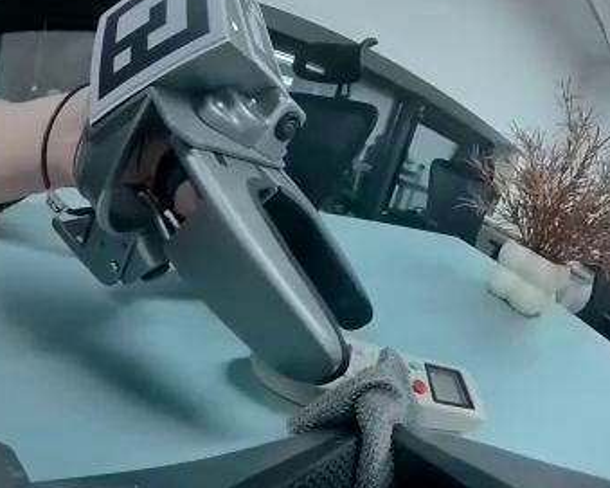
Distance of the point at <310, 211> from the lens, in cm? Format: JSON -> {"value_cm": 17.0}
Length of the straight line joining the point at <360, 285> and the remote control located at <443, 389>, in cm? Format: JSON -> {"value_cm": 8.1}
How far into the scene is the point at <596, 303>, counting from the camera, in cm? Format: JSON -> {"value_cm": 95.8}
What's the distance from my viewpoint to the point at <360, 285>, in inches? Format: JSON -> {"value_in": 6.3}
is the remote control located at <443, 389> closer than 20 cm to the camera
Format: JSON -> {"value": true}
